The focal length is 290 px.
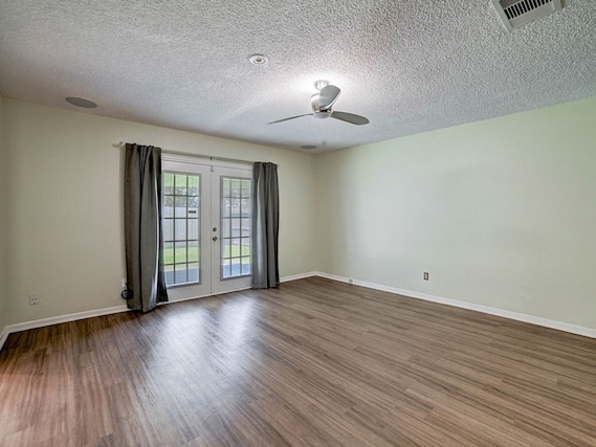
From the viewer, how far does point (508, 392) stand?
2.12 meters

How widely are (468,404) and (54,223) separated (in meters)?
4.58

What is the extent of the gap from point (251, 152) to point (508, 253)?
424 cm

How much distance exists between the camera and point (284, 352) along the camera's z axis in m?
2.78

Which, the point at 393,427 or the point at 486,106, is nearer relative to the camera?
the point at 393,427

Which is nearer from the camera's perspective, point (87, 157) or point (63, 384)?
point (63, 384)

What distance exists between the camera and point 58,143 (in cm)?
355

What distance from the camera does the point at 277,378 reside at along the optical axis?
2.33 m

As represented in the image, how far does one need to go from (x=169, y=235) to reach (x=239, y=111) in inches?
82.7

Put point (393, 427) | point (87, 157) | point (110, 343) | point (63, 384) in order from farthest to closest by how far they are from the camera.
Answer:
point (87, 157)
point (110, 343)
point (63, 384)
point (393, 427)

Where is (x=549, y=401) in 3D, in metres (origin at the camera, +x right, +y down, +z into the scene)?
(1.78, 1.26, 2.01)

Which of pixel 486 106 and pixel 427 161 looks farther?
pixel 427 161

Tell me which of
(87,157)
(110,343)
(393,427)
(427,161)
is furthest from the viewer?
(427,161)

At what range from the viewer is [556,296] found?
3.34 metres

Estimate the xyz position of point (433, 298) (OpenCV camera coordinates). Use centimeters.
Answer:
(210, 117, 443)

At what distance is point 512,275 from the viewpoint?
367cm

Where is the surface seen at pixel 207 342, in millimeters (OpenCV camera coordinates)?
(-927, 1233, 3000)

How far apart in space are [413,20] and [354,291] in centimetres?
402

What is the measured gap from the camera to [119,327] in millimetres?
3425

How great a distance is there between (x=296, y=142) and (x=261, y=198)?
1184 mm

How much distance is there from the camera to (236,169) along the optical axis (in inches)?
199

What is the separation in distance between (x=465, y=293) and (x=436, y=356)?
182 cm

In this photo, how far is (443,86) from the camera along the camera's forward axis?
2857 millimetres
